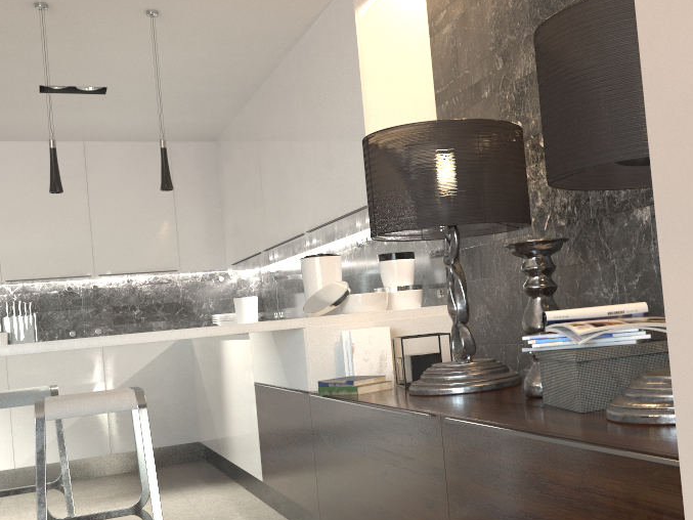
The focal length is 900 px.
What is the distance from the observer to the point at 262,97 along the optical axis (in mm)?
5945

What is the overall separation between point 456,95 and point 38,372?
4191 mm

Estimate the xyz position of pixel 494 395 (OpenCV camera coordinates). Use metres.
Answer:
(0.48, 0.44, 2.89)

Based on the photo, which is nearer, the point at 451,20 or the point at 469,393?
the point at 469,393

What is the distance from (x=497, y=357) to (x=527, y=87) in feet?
3.71

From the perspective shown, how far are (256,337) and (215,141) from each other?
3.13 m

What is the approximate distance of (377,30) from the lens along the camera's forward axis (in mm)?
4142

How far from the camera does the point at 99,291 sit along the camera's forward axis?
760 centimetres

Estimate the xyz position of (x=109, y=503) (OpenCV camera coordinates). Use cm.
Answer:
(-141, 147, 578)

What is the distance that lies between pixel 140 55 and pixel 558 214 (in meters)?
2.88

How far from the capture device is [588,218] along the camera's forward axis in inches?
118

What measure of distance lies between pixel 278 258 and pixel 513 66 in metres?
3.67

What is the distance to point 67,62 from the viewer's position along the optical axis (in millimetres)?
5276

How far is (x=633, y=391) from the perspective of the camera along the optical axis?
6.56 ft

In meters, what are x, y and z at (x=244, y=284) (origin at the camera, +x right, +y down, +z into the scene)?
(-0.84, 0.21, 7.93)

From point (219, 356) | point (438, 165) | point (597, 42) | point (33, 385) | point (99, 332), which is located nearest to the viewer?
point (597, 42)

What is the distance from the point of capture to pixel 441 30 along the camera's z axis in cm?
408

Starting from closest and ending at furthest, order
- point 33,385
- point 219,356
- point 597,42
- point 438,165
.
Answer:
1. point 597,42
2. point 438,165
3. point 219,356
4. point 33,385

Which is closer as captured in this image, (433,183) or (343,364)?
(433,183)

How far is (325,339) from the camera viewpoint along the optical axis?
395 centimetres

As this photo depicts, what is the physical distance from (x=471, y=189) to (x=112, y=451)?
15.6 feet

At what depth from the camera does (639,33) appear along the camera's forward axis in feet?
3.68
